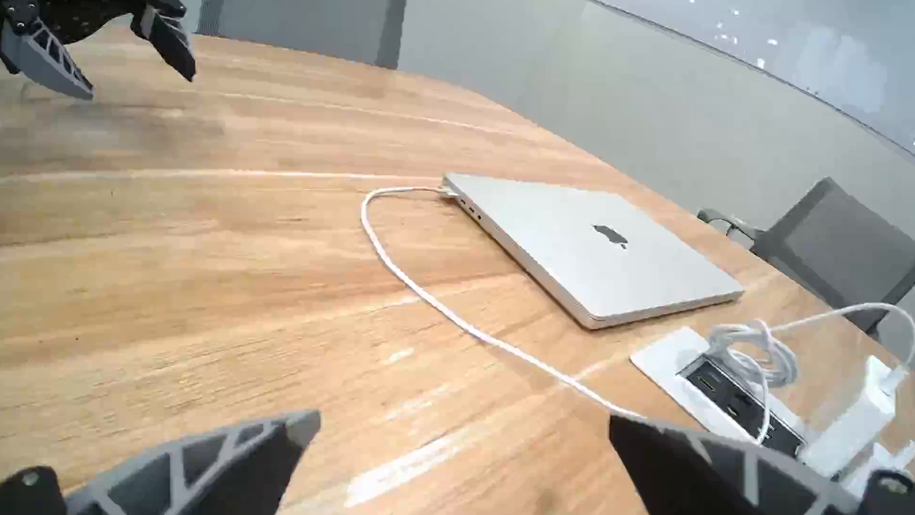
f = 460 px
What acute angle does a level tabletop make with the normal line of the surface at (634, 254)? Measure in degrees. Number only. 89
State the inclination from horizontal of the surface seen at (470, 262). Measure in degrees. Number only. 0
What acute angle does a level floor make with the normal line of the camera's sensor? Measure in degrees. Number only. 27
